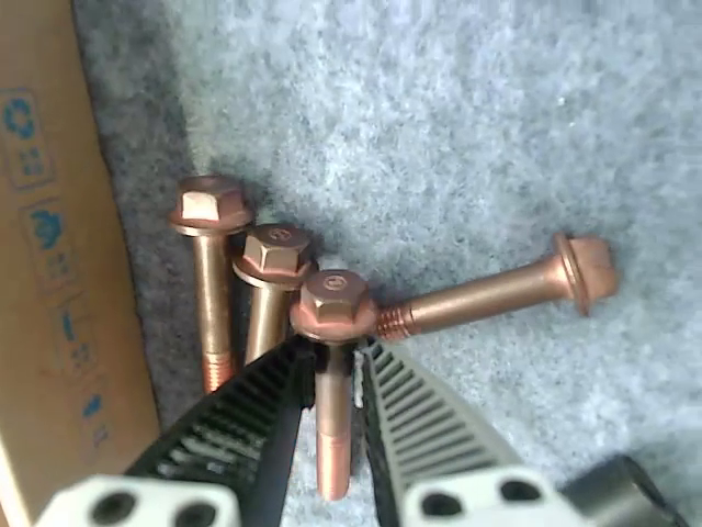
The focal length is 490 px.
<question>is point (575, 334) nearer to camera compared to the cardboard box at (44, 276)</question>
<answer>No.</answer>
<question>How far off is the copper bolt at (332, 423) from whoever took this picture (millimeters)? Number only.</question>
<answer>128</answer>
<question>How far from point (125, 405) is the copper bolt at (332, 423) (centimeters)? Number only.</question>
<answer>5.7</answer>
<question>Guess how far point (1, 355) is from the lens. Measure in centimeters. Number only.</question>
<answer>9.4</answer>
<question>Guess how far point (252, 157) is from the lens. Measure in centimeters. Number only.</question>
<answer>12.1</answer>
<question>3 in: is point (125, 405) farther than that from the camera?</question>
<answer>Yes.</answer>
